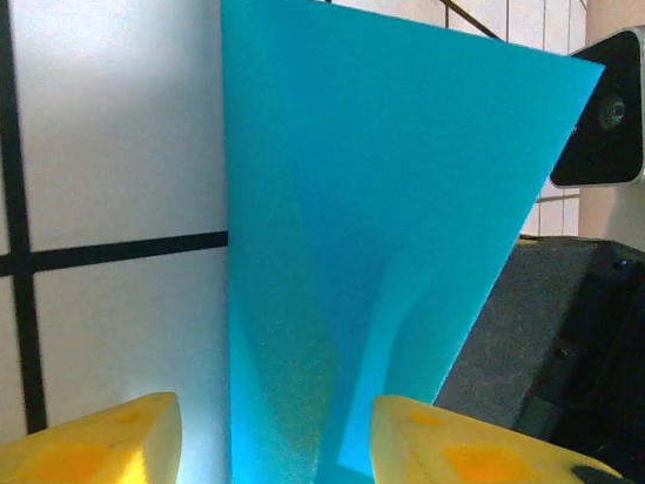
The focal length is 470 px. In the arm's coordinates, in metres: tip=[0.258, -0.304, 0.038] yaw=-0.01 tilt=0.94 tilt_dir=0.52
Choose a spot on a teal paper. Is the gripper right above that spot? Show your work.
Teal paper: at (395, 145)
Going straight down, the gripper lands at: (182, 386)
Error right in the image ≈ 0.028 m
Error up in the image ≈ 0.057 m
Image right, in the arm's axes = (cos(yaw), sin(yaw)) = (cos(-0.01), sin(-0.01)) = (1.000, -0.010)
Image up, in the arm's axes = (-sin(yaw), cos(yaw)) = (0.010, 1.000)
Move = error right × image right + error up × image up = 0.028 × (1.000, -0.010) + 0.057 × (0.010, 1.000) = (0.029, 0.057) m
New position = tip + move = (0.258, -0.304) + (0.029, 0.057) = (0.287, -0.247) m
Length of the move = √(0.029² + 0.057²) = 0.064 m
Lined up (within 0.02 m)? 0.064 ≥ 0.02, so no
